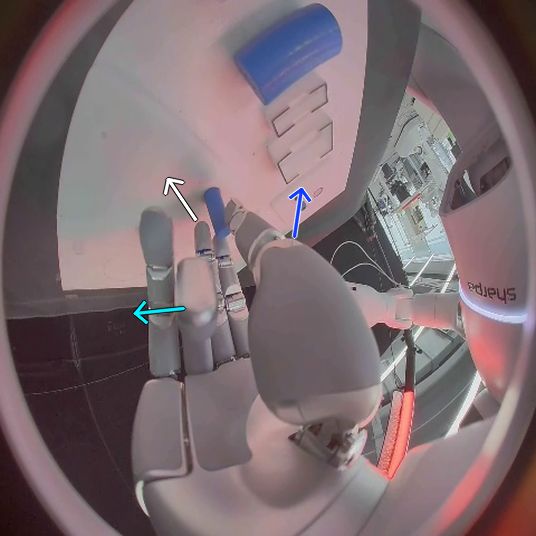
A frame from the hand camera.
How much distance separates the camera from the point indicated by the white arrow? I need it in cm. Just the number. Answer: 10.9
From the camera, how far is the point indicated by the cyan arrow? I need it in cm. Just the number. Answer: 56.2
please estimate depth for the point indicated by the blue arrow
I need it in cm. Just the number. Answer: 22.5
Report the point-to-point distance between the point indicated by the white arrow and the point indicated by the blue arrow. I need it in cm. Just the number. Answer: 19.1
